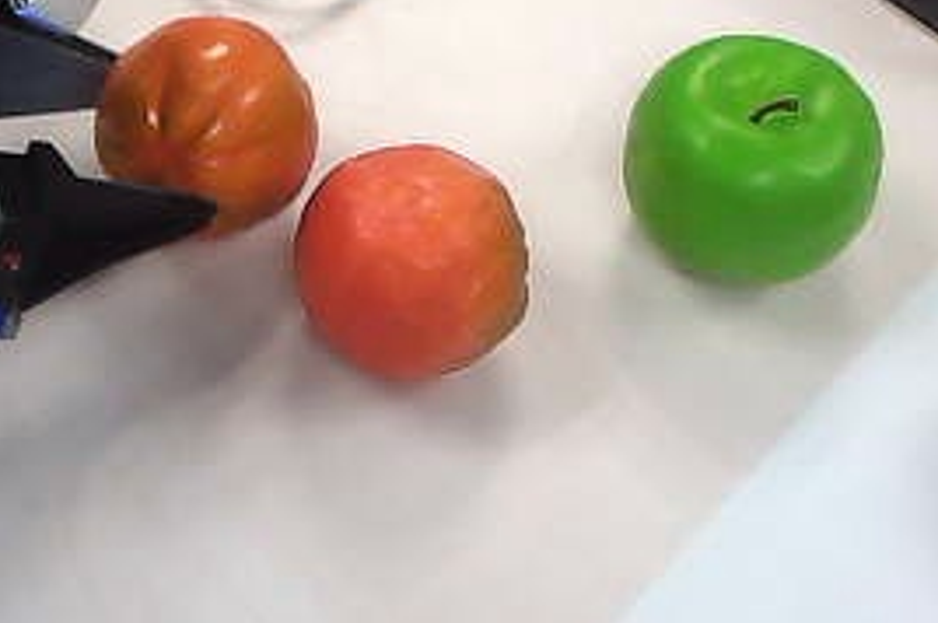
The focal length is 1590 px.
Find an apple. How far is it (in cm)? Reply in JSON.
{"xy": [757, 145], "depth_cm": 49.5}
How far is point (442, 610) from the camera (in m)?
0.483
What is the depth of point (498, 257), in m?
0.489
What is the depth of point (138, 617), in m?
0.490
